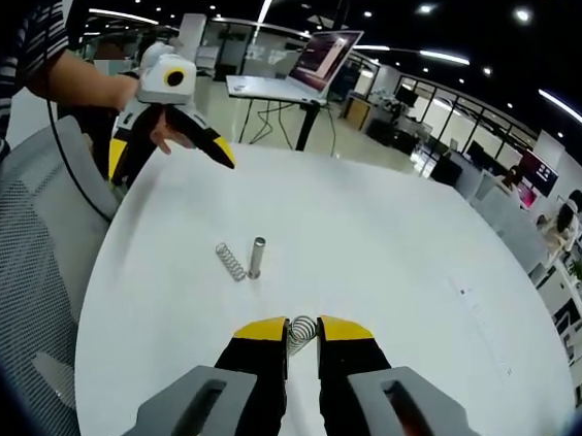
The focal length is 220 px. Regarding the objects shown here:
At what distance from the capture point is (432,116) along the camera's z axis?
14.281ft

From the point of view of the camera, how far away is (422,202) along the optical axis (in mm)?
582

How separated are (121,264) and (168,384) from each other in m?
0.15

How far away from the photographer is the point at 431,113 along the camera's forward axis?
4364mm

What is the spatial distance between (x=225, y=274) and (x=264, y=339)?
0.17 m

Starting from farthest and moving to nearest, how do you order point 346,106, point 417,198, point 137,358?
1. point 346,106
2. point 417,198
3. point 137,358

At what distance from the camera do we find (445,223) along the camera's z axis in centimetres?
52.4

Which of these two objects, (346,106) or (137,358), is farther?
(346,106)

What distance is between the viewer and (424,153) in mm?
4572

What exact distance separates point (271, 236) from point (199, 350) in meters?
0.19

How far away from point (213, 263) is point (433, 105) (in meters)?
6.31

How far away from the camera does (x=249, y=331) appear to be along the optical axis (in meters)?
0.09

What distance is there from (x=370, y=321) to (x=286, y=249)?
0.15 m

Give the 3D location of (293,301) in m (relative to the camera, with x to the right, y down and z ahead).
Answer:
(0.003, 0.095, 0.237)

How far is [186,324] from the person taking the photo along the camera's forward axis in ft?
0.59

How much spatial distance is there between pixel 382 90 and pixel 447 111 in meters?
1.79

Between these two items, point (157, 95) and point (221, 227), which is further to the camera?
point (221, 227)

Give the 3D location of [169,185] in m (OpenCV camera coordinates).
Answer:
(-0.216, -0.060, 0.346)

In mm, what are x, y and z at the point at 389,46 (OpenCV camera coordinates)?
(2515, -4499, 3958)

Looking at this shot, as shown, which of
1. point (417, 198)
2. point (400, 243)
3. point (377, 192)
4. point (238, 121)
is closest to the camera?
point (400, 243)

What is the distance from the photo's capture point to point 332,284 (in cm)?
26.9

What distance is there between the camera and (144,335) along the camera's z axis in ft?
0.51

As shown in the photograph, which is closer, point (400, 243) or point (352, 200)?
point (400, 243)
